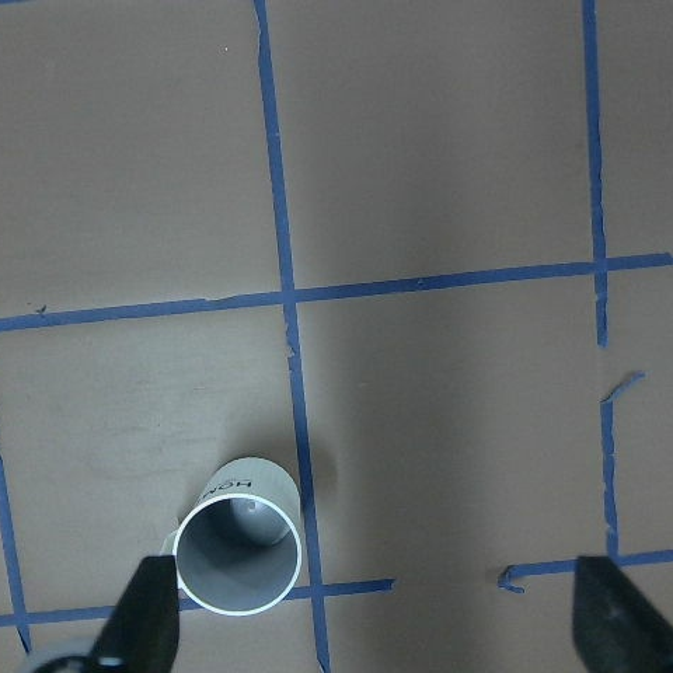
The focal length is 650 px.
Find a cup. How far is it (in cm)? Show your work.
Position in the image: (234, 546)
Edge pixels: (200, 603), (291, 476)
Span in the image = sqrt((291 - 200)**2 + (603 - 476)**2) = 156 px
Real span ~ 11.3 cm
Depth = focal length * real span / span in the image = 650 * 11.3 / 156 = 47.1 cm
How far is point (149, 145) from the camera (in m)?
0.484
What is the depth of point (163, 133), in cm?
48.3
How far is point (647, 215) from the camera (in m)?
0.495
